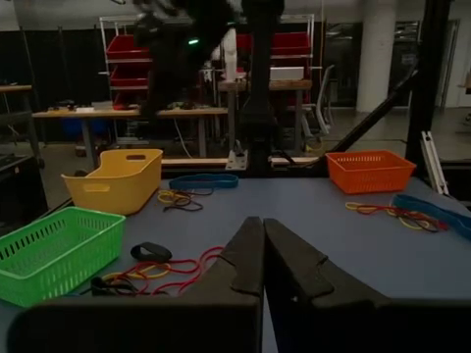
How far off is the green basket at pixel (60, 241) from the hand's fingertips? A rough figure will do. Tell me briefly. approx 447 mm
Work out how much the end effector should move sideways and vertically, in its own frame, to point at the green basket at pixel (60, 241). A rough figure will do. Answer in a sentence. It's 269 mm to the left and 187 mm down.
